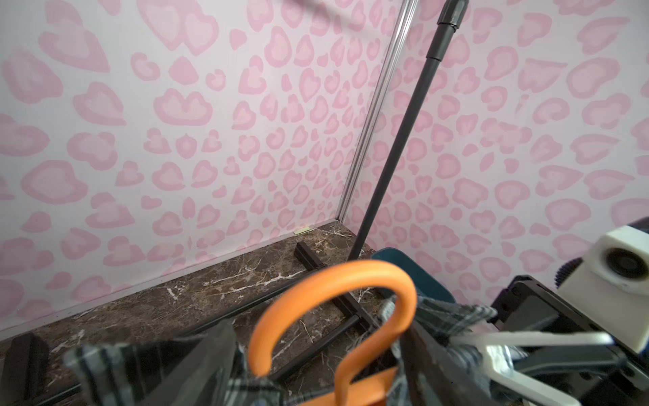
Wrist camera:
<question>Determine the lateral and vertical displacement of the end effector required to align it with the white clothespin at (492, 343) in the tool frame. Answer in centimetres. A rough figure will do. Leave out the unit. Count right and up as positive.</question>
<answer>+11, -5</answer>
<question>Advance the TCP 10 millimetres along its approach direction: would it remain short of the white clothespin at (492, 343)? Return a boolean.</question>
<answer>True</answer>
